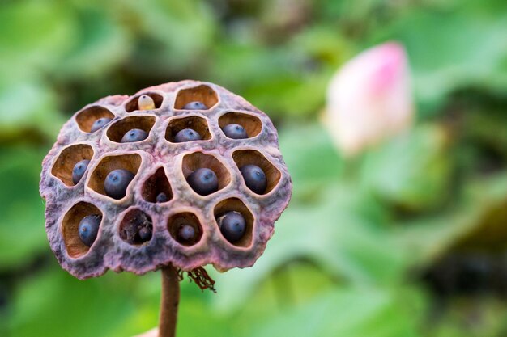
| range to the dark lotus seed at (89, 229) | 16.3 in |
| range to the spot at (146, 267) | 15.8 in |
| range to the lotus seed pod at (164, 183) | 16.5 in |
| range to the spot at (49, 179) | 16.8 in |
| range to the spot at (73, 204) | 16.4 in |
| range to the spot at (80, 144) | 17.0 in |
